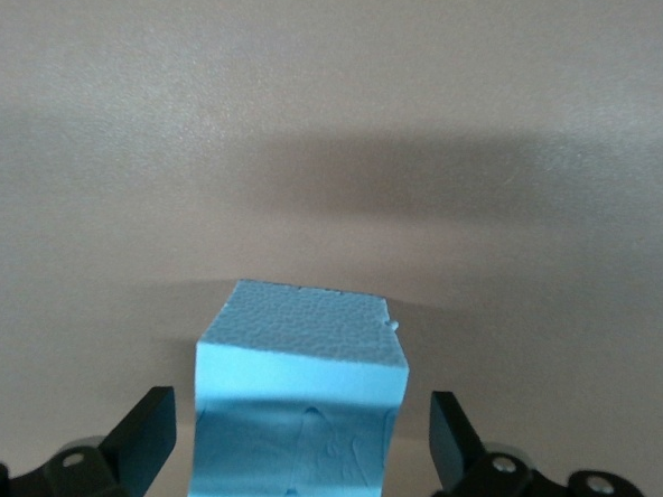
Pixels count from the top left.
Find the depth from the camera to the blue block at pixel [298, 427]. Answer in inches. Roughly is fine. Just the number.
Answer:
5
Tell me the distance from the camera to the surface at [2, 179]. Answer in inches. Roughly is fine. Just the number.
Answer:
6
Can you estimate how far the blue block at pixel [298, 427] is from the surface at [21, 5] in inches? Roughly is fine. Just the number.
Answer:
7
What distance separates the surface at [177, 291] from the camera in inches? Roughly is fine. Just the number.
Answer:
7
